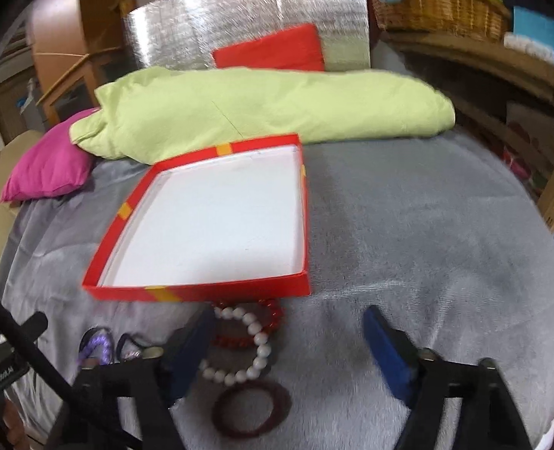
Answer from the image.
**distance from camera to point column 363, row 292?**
17.7 centimetres

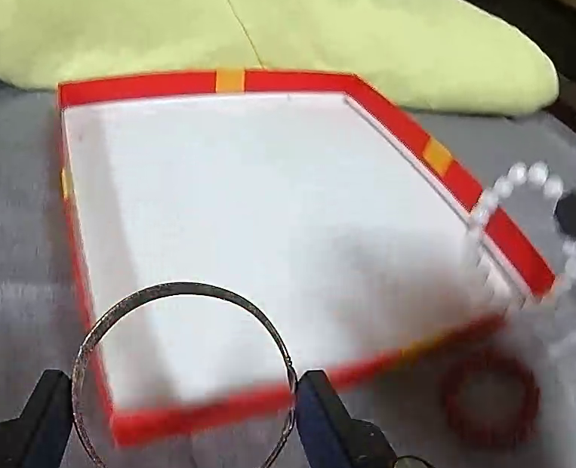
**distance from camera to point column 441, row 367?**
22.7 centimetres

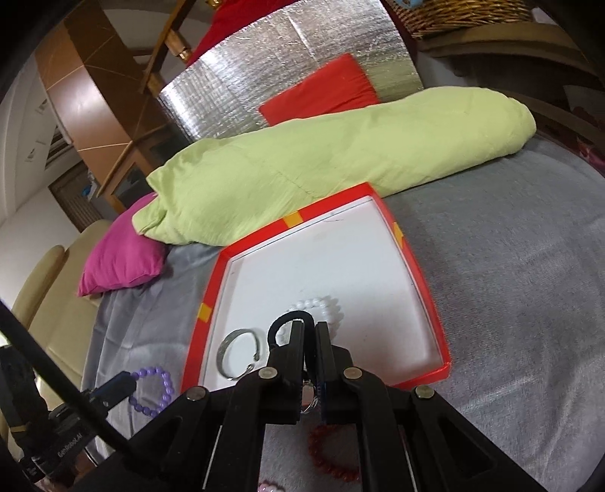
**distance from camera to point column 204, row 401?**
6.2 centimetres

